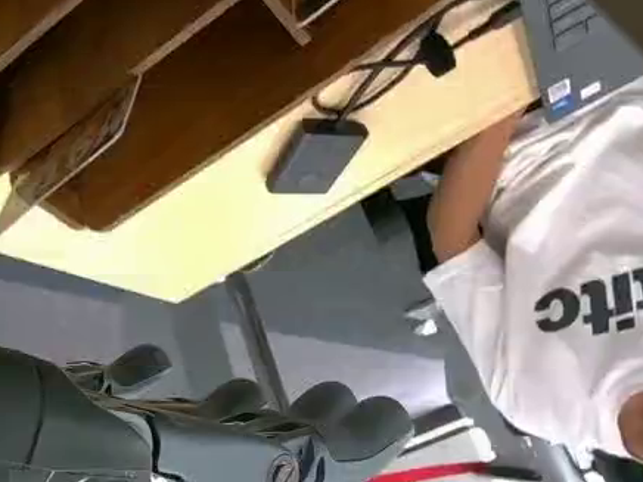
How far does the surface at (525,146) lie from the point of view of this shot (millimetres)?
It's 868 millimetres away.
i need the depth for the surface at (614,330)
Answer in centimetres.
The depth is 84.8 centimetres.
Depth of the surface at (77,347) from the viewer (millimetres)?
2485 millimetres, roughly.
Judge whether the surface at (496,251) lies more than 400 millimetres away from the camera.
yes
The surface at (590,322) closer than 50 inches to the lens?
yes
